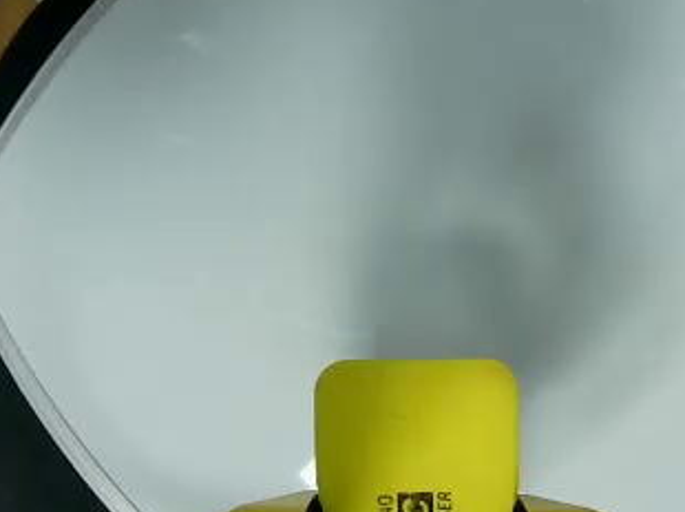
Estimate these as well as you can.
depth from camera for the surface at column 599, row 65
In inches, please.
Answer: 6.2 in
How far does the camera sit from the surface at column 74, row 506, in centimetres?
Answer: 20.1 cm
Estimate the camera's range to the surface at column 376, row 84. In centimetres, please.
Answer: 17.4 cm
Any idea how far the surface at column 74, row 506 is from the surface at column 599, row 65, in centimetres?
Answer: 33.7 cm
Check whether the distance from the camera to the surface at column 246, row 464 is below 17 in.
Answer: yes
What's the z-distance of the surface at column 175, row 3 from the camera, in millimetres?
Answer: 196 mm
